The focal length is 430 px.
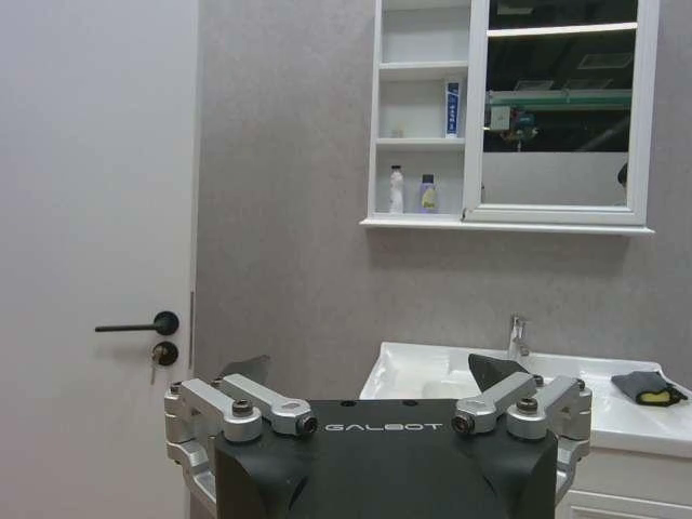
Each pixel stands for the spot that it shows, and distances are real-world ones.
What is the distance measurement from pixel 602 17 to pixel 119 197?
4.260 ft

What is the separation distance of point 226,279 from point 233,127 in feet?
1.707

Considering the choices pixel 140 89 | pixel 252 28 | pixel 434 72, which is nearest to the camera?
pixel 140 89

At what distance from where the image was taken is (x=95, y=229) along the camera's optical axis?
87.8 cm

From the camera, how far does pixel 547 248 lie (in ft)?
4.152

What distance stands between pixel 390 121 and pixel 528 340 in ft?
2.603

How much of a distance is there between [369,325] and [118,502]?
0.798 metres

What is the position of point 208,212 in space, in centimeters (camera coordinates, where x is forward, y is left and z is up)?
(146.9, 48.2, 18.5)

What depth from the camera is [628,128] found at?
3.721 ft

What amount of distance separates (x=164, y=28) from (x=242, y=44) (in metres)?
0.625

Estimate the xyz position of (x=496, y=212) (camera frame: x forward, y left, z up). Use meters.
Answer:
(1.180, -0.415, 0.149)

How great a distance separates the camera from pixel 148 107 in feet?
2.833

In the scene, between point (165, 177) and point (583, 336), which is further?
point (583, 336)

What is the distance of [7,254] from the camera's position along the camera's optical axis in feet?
2.882

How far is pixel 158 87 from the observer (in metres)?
0.860

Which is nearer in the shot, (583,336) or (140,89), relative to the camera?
(140,89)

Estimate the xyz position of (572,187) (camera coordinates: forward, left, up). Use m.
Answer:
(1.173, -0.625, 0.218)

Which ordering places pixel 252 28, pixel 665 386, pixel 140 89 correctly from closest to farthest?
pixel 140 89 → pixel 665 386 → pixel 252 28

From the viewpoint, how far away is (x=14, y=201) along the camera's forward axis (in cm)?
87.4

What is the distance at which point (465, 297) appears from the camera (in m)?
1.316

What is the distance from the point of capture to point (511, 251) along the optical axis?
1284 mm

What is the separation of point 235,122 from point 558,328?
4.031 ft

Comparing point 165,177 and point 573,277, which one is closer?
point 165,177
